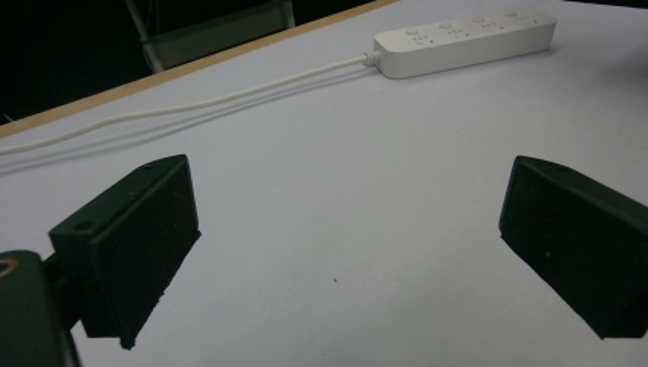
Q1. How long is the power strip located at (434, 48) in actual size in inches? Round it.
A1. 8 inches end to end.

